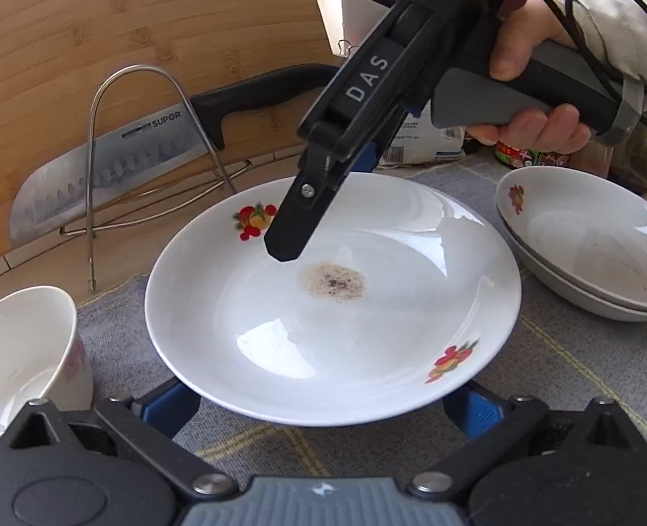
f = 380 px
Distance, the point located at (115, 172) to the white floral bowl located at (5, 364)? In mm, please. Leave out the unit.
155
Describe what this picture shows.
A hand holds a black gripper tool over a stained white dish on a grey cloth, with other bowls, a knife and a wooden board around it, and another gripper's jaws along the bottom edge.
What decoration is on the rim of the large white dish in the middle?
It has small clusters of red and orange fruit or flowers with green leaves.
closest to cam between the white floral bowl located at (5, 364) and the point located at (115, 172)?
white floral bowl
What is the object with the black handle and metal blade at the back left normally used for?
Cutting and chopping food
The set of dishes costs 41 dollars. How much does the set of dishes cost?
41 dollars
